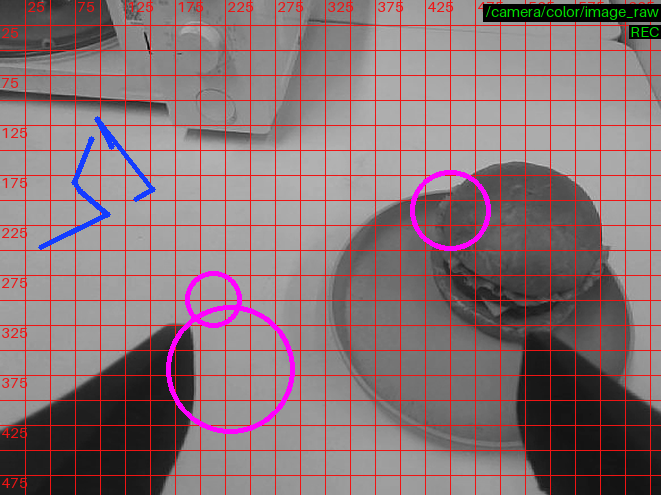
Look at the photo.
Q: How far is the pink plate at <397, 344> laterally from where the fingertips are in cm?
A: 2.8 to the right
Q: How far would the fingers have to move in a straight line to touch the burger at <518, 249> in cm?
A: 22.8
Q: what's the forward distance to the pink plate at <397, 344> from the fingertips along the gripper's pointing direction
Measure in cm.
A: 22.9
